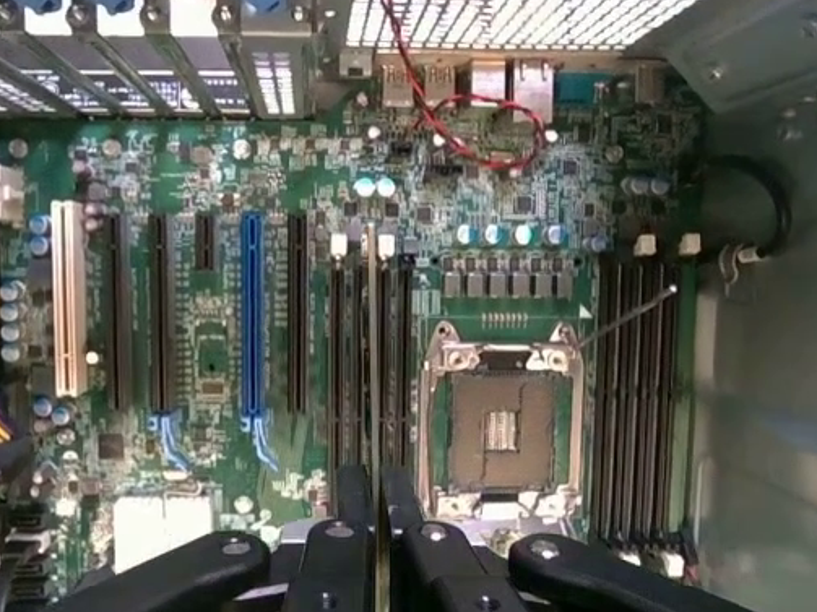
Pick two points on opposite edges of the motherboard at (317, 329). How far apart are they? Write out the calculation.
Actual size ~ 32.1 cm
Opposite edges: (2, 359), (694, 295)
Apparent size = sqrt((694 - 2)**2 + (359 - 295)**2) = 695 px
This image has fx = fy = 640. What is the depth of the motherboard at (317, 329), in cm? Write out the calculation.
Distance from the camera = focal length * actual size / apparent size = 640 * 32.1 / 695 = 29.6 cm
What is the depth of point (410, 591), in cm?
10.4
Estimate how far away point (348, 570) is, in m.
0.096
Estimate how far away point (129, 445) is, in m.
0.300
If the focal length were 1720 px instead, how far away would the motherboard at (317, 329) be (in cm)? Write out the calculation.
Distance from the camera = focal length * actual size / apparent size = 1720 * 32.1 / 695 = 79.4 cm
